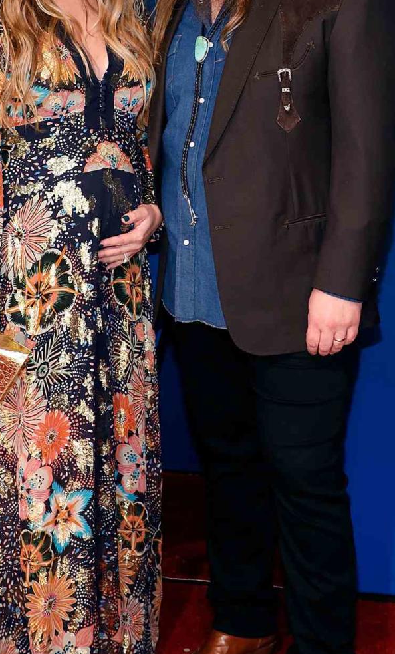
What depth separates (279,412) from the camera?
7.28 feet

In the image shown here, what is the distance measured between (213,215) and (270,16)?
43 centimetres

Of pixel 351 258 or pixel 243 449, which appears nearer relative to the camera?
pixel 351 258

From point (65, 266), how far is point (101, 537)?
0.63 meters

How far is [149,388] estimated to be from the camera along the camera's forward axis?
2.43 metres

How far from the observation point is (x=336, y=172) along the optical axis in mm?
2060

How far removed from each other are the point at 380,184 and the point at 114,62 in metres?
0.66

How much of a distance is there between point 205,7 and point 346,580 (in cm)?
131

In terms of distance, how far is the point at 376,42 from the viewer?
2032 mm

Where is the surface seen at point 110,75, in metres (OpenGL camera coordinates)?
(-0.19, 0.56, -2.24)

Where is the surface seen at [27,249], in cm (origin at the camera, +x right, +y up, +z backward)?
(-36, 16, -217)

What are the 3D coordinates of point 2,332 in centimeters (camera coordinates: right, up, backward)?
(-42, -1, -219)

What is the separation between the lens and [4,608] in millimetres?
2299

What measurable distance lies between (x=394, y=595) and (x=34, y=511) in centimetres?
125

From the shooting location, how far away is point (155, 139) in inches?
91.3

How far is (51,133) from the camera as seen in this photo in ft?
7.09

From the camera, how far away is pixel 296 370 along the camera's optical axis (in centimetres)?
219

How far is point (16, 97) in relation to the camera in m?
2.10

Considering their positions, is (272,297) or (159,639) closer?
(272,297)

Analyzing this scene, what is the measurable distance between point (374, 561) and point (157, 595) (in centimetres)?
72

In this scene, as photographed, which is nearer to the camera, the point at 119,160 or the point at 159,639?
the point at 119,160
